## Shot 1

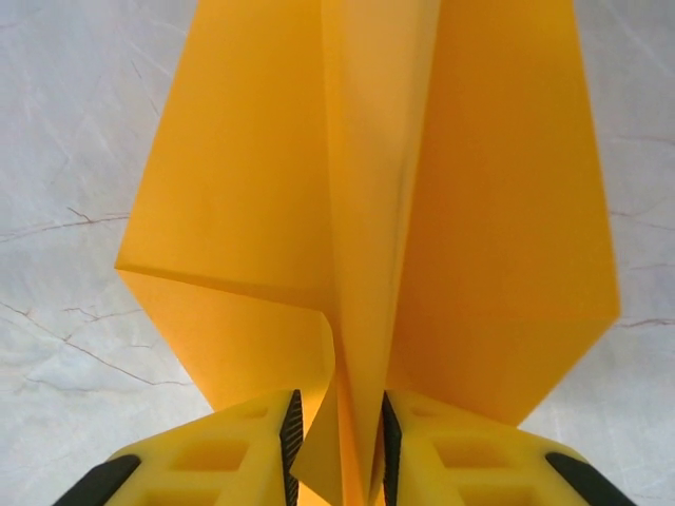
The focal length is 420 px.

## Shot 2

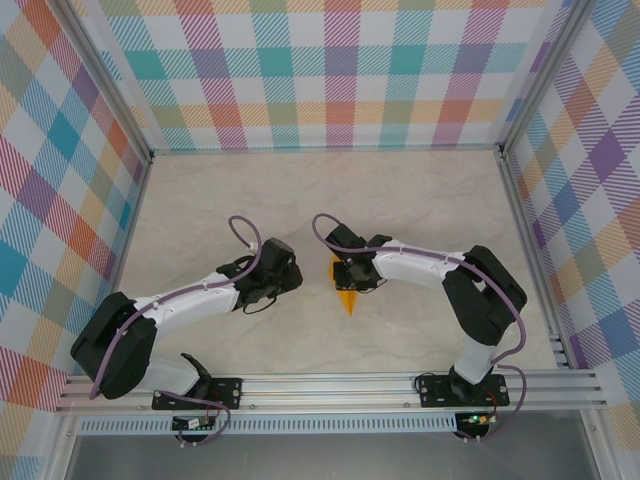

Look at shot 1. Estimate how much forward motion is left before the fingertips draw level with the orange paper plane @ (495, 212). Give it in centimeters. 2.1 cm
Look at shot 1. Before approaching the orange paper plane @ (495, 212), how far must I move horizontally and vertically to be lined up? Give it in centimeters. 3.6 cm to the right, then 4.0 cm up
